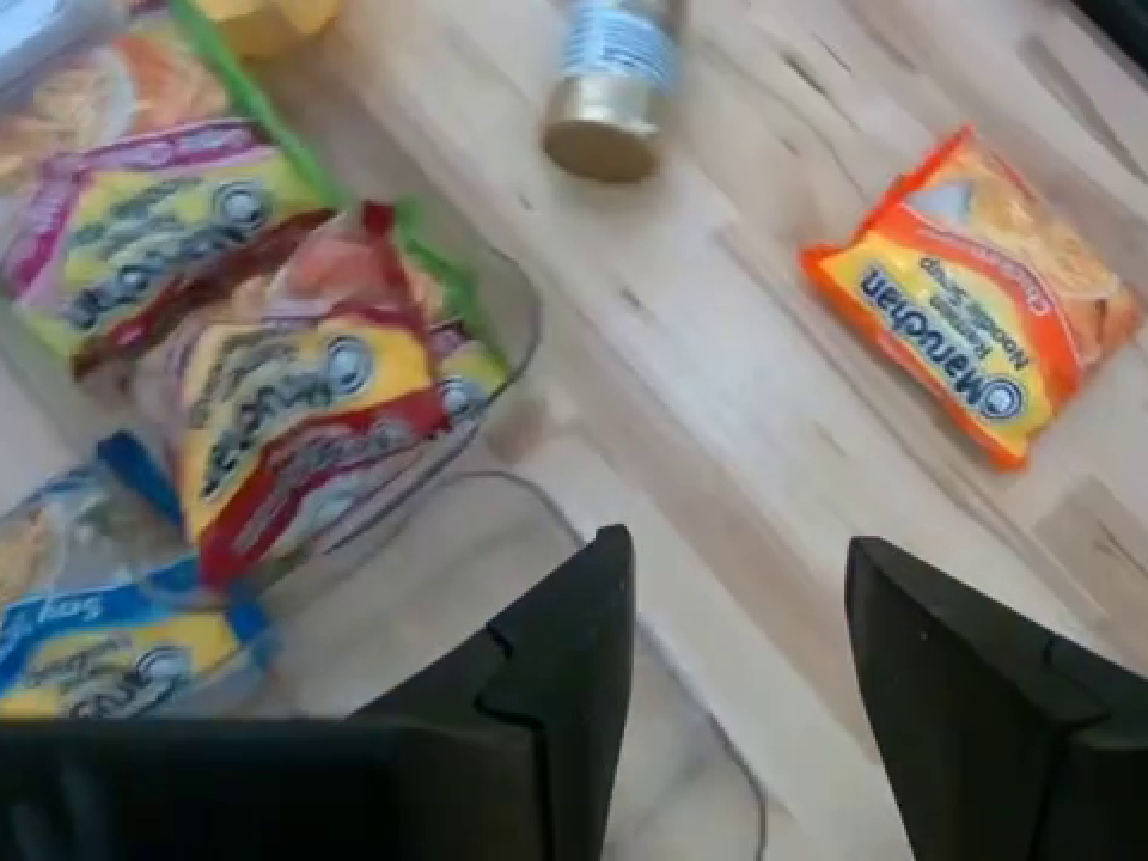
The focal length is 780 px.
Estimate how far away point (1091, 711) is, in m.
0.06
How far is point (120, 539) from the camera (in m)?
0.32
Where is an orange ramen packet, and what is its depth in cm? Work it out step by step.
Pixel: (972, 285)
Endpoints: (885, 201), (1075, 391)
Apparent size = sqrt((1075 - 885)^2 + (391 - 201)^2) = 269 px
True size ≈ 12.7 cm
Depth = focal length * true size / apparent size = 780 * 12.7 / 269 = 36.8 cm
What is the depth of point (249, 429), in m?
0.27
